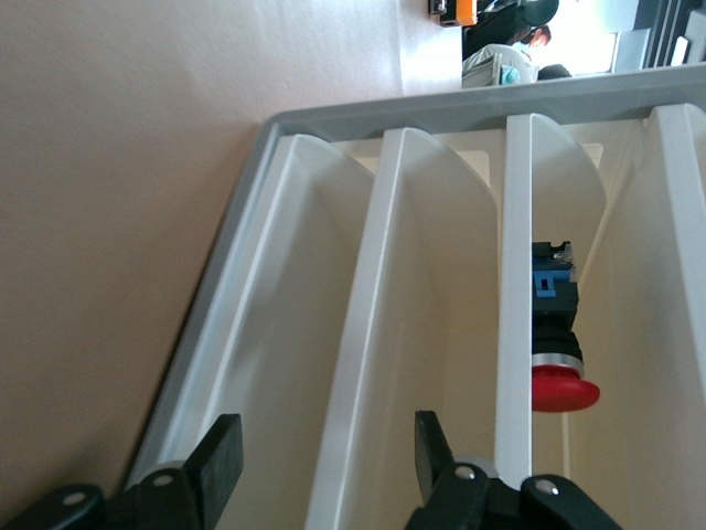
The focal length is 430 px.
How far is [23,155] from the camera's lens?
13.4 centimetres

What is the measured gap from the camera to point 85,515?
3.87 inches

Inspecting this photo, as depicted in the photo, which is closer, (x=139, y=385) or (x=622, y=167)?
(x=139, y=385)

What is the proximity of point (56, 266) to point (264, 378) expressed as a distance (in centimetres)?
10.8

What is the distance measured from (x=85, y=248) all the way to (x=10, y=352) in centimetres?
4.1

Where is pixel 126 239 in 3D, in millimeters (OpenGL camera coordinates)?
(-94, 13, -173)

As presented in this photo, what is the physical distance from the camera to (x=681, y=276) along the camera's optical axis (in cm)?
16.2

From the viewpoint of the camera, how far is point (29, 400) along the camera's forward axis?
0.458 feet

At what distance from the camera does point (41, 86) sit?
139mm

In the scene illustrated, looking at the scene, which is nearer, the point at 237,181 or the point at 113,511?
the point at 113,511

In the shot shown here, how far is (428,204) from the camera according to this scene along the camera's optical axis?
0.27 m

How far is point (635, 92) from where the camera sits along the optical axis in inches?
7.98

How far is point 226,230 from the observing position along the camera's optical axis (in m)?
0.23

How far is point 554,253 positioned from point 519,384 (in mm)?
86

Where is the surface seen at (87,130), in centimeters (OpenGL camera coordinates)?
(-9.8, 5.1, -15.4)

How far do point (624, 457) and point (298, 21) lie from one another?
1.104ft

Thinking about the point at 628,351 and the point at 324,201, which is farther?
the point at 324,201

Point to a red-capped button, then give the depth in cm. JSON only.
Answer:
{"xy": [563, 374], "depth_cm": 18.1}
